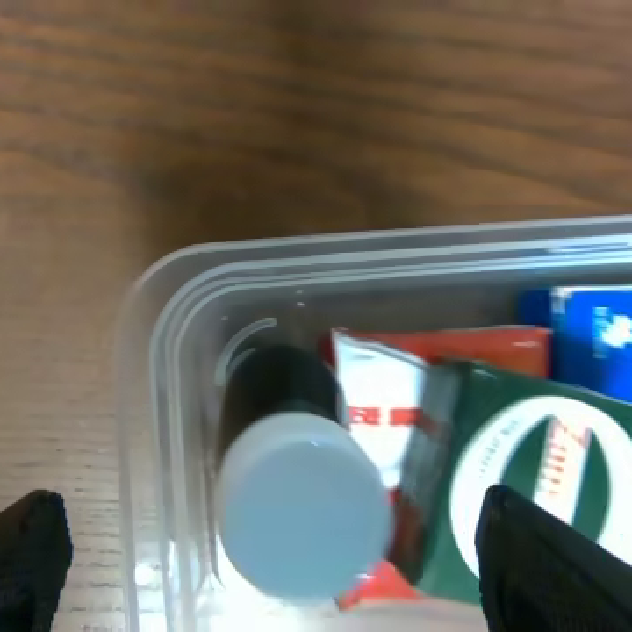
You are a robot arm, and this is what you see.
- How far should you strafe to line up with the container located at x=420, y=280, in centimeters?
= 6 to the right
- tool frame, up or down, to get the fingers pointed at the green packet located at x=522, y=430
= down
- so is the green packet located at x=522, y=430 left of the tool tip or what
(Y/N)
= N.
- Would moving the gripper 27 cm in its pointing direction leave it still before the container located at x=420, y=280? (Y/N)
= N.
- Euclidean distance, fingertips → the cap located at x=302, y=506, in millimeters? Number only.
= 9
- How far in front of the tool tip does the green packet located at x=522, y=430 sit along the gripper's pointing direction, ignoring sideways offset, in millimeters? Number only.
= 59
